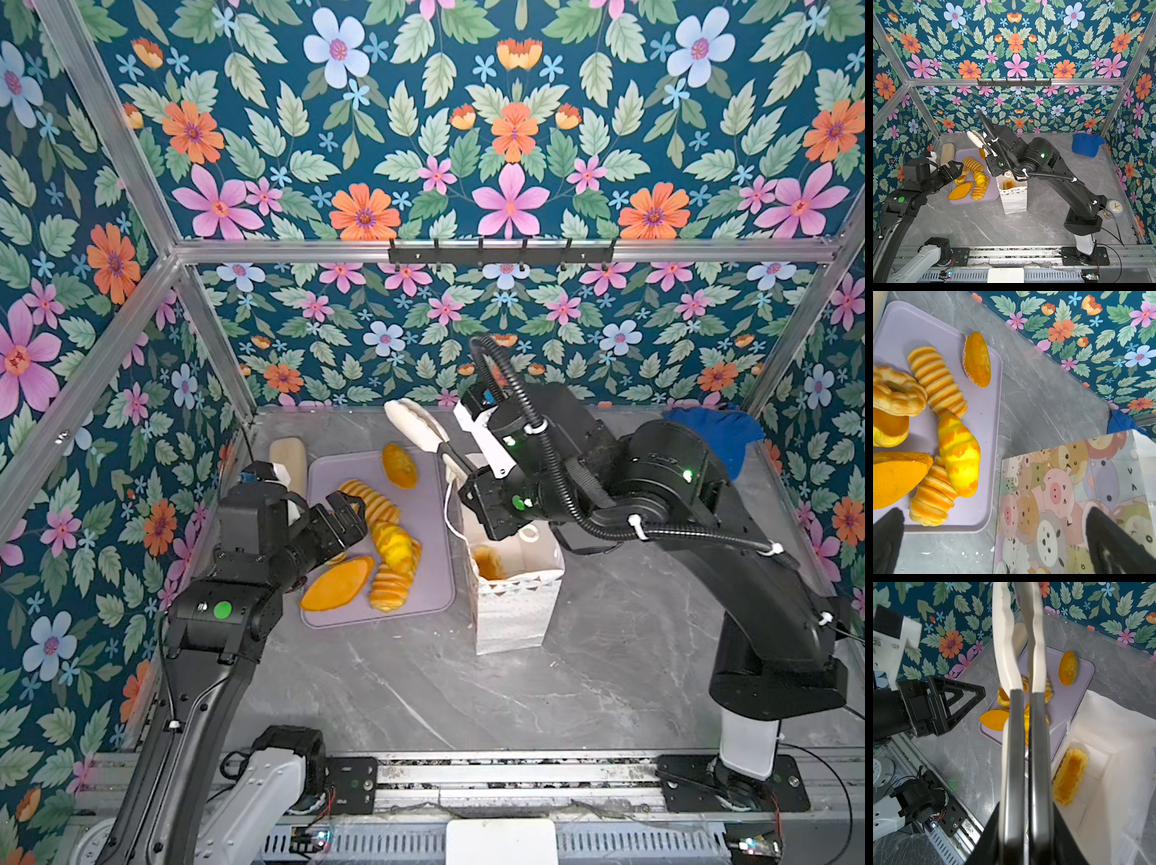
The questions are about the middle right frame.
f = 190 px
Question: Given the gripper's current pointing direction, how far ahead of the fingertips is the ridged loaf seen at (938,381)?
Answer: About 26.7 centimetres

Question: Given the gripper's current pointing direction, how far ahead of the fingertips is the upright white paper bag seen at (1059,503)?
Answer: About 11.8 centimetres

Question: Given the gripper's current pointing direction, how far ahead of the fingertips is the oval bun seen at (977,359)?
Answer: About 33.1 centimetres

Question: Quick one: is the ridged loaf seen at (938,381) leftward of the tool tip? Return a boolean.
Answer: True

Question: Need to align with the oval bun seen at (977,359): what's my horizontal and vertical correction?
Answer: 3.5 centimetres to the left, then 0.0 centimetres up

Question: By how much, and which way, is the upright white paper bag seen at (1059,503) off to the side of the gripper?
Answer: 8.9 centimetres to the right

